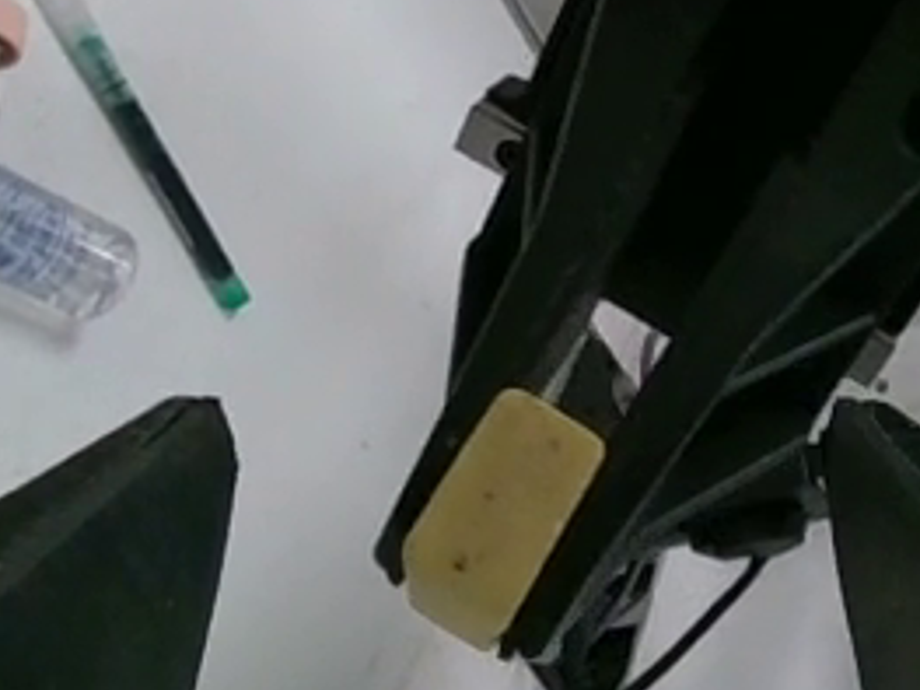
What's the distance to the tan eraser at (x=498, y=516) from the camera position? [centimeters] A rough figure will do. 15cm
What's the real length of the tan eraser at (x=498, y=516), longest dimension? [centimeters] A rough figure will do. 3cm
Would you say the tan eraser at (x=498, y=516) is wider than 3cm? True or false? false
